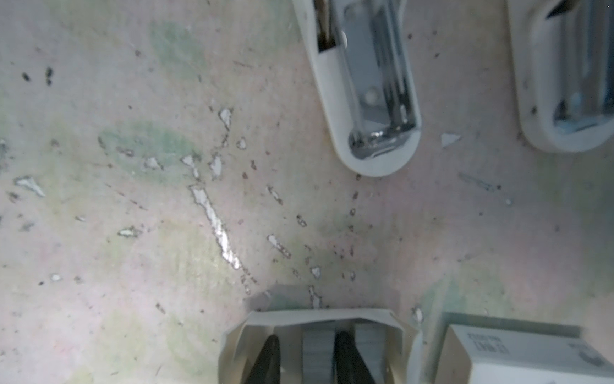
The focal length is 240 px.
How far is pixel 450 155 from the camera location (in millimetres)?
85

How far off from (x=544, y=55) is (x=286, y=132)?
80 mm

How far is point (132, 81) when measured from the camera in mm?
82

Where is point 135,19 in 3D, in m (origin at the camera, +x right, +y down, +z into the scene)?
(-0.055, -0.051, 0.080)

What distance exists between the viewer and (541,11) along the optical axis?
71 millimetres

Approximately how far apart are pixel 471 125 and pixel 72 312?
0.164 metres

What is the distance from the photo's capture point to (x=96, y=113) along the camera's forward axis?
84mm

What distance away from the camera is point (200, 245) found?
8.9 cm

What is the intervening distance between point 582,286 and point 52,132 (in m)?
0.202

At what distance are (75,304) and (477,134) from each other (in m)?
0.163

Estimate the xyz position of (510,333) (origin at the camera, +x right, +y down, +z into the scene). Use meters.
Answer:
(0.080, 0.052, 0.091)

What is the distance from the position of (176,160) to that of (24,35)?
5.9 cm

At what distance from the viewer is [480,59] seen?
0.082 m

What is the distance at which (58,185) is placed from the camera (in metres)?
0.086

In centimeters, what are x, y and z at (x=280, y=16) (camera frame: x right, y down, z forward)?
(-0.8, -5.2, 8.1)

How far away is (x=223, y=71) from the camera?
8.2cm

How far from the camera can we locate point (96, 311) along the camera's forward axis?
0.092m

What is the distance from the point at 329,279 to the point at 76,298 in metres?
0.100
